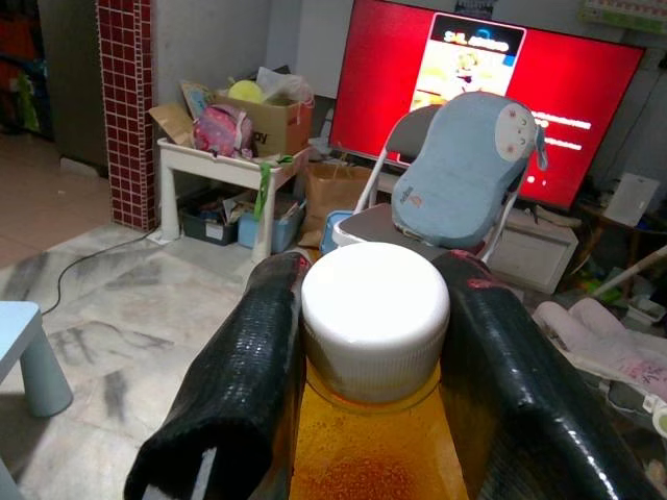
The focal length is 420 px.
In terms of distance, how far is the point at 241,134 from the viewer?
1.538 metres

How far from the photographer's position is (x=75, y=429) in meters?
0.945

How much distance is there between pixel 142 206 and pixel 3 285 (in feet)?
1.828

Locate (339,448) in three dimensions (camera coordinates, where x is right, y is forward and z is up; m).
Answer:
(0.002, 0.097, -0.046)

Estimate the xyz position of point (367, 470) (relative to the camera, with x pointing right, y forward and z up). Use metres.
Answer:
(0.008, 0.098, -0.051)

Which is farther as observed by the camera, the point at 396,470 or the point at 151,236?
the point at 151,236

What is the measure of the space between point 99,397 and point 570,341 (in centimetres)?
126.0

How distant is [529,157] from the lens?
1.136 metres

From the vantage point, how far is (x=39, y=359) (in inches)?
35.22

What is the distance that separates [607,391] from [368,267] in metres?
1.269

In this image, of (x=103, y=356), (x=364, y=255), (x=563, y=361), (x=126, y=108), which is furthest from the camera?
(x=126, y=108)

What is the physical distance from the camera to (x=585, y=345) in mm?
1173

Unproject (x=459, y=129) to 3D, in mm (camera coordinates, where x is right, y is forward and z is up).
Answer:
(357, 1181, 336)

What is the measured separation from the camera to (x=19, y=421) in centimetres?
94.3

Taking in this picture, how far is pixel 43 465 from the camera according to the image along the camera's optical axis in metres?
0.873

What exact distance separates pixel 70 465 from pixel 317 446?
103.8 cm

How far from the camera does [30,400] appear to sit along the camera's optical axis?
940 millimetres

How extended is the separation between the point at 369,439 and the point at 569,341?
1.298m

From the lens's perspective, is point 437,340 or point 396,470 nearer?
point 437,340

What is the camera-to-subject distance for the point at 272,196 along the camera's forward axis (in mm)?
1553

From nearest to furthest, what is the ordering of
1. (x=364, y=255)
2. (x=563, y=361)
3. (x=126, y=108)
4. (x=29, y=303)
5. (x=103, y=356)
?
(x=563, y=361) → (x=364, y=255) → (x=29, y=303) → (x=103, y=356) → (x=126, y=108)

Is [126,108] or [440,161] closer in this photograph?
[440,161]

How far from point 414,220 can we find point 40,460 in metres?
1.027
